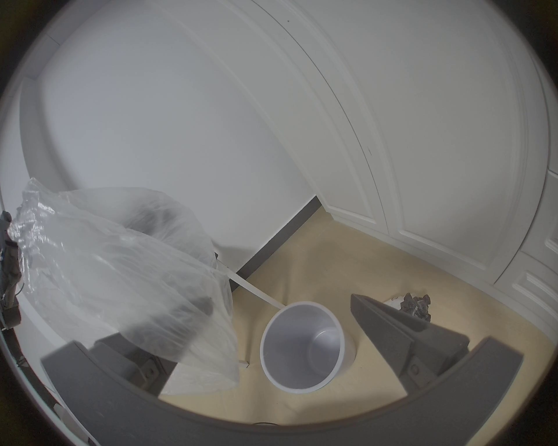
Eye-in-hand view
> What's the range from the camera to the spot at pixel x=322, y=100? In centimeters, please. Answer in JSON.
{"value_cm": 29.2}
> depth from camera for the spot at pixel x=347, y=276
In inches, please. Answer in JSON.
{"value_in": 23.1}
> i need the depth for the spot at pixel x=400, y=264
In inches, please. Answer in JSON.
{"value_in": 18.3}
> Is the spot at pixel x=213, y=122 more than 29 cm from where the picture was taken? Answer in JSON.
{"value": true}
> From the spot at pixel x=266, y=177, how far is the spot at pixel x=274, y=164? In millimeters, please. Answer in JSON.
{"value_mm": 98}
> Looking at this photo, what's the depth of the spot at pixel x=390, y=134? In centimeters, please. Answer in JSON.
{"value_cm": 23.0}
